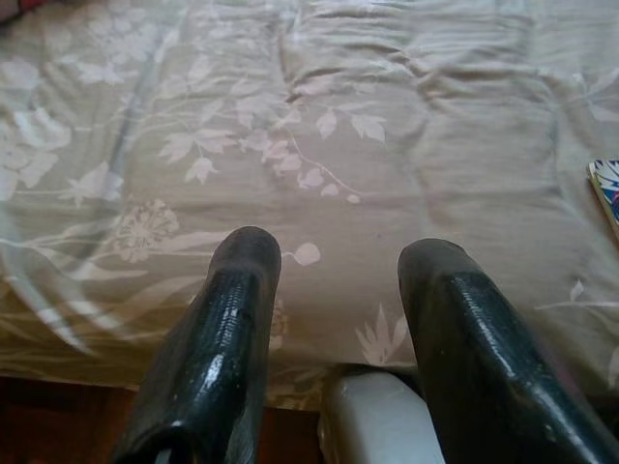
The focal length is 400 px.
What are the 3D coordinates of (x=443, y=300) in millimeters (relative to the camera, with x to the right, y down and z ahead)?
(25, 12, 71)

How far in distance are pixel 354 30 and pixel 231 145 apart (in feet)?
0.69

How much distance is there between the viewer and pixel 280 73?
42.1cm

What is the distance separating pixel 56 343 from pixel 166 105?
0.25m

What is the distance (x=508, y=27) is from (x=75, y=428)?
935 mm

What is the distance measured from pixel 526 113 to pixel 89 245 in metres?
0.43

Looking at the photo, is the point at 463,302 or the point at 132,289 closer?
the point at 463,302

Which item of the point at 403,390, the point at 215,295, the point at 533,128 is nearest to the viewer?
the point at 215,295

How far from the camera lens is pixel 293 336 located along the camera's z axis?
317 mm

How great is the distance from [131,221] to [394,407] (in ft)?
0.87

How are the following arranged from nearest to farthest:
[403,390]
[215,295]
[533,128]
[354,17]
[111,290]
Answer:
[215,295], [403,390], [111,290], [533,128], [354,17]

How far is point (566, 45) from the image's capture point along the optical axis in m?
0.42

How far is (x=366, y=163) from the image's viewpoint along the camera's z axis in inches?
14.27

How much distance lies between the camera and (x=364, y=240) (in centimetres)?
32.9

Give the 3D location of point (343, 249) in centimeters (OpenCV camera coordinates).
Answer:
(2.9, 1.4, 32.5)

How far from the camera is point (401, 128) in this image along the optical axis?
381 millimetres

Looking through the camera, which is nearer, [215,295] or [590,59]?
[215,295]

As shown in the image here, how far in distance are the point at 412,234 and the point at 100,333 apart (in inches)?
10.99

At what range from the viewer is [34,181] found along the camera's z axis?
14.29 inches

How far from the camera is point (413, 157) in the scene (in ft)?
1.20

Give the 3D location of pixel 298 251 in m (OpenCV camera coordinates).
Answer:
(-0.009, 0.016, 0.326)

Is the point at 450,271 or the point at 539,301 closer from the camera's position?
the point at 450,271

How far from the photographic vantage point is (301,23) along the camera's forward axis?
0.46m
